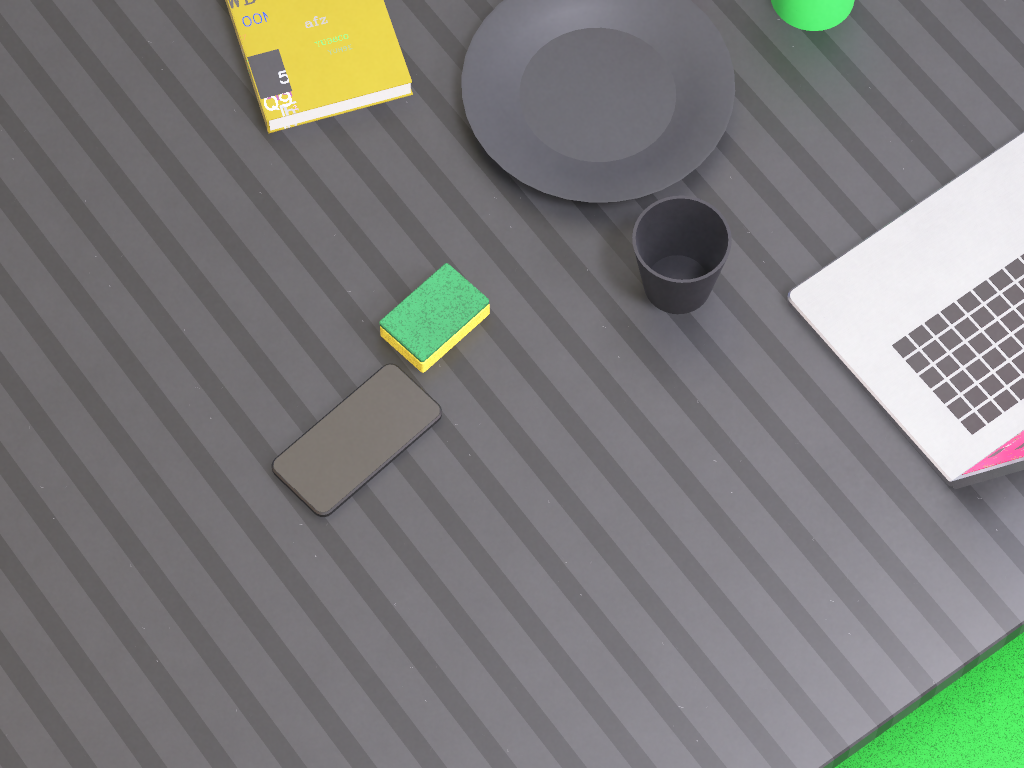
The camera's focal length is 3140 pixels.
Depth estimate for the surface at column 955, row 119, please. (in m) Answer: 2.94 metres.
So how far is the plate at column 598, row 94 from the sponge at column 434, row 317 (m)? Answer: 0.29 metres.
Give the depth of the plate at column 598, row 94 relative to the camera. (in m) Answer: 2.95 metres.
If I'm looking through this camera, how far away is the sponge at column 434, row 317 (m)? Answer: 2.82 metres.
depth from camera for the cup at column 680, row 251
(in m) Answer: 2.87 metres.
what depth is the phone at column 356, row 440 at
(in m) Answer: 2.79 metres.
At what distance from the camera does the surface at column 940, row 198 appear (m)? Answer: 2.89 metres.
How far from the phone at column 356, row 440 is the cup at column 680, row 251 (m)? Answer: 0.35 metres.
